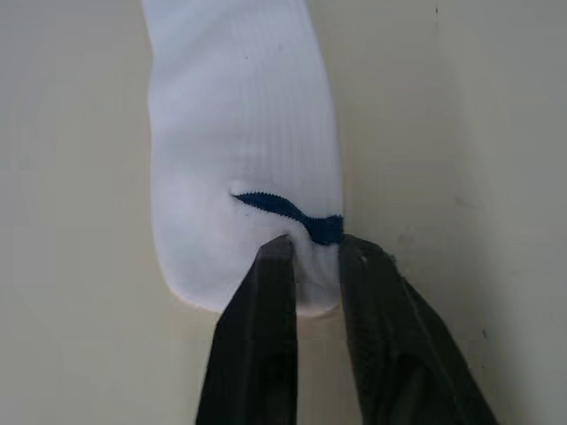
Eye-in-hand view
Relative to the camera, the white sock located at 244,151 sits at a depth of 4.5 in.
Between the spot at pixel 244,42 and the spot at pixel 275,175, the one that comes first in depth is the spot at pixel 275,175.
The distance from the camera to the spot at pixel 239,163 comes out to 4.4 in.
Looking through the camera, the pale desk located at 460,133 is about 4.4 in away.
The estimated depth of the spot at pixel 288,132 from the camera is 4.5 in.
